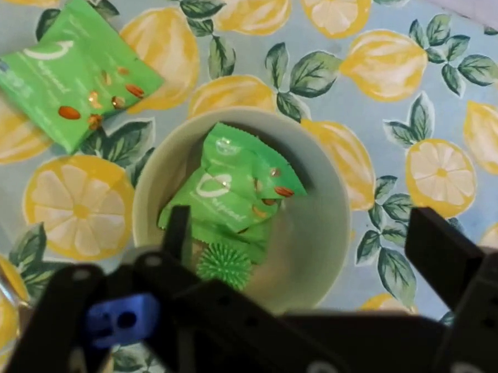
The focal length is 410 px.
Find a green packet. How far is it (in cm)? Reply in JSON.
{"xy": [75, 78], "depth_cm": 28.3}
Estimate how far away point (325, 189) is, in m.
0.29
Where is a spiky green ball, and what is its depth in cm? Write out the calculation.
Pixel: (225, 263)
Edge pixels: (200, 257), (250, 274)
Span in pixels = √((250 - 200)² + (274 - 257)²) = 53 px
Physical span ≈ 3.7 cm
Distance from the camera = focal length · physical span / span in pixels = 410 · 3.7 / 53 = 28.6 cm
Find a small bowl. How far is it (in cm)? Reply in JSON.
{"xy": [293, 278], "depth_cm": 29.6}
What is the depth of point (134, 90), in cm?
30.5
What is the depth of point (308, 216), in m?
0.30
